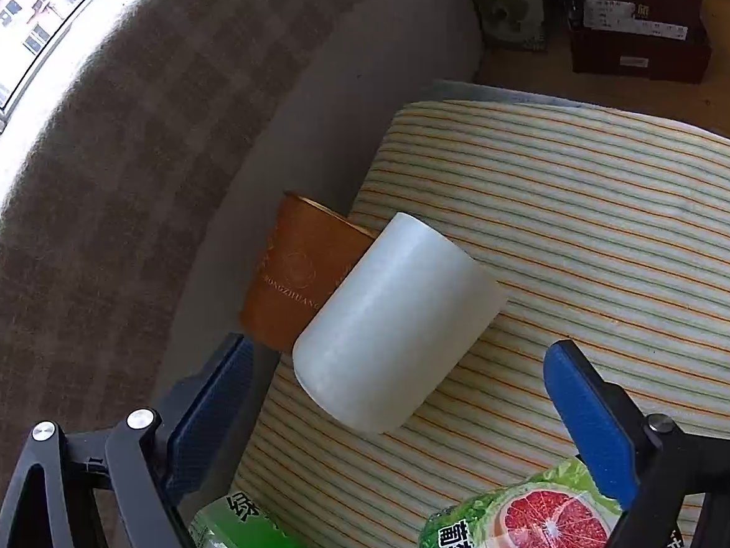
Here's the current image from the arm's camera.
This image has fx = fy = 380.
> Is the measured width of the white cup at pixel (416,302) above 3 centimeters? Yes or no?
yes
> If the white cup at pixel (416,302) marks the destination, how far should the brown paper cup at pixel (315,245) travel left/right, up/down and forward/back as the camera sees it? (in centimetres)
5.1 right, 2.3 down, 4.1 back
